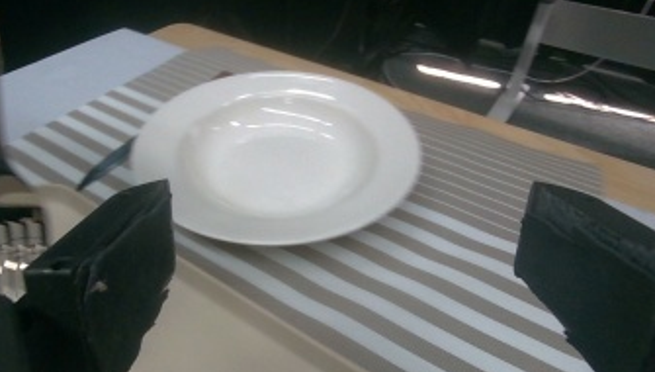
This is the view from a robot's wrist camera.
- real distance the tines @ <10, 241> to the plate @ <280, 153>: 21.6 centimetres
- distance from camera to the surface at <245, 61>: 50.3 centimetres
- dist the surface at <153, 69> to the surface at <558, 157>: 42.5 centimetres
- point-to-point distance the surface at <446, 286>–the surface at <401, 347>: 5.3 centimetres
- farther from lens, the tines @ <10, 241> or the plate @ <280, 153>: The plate
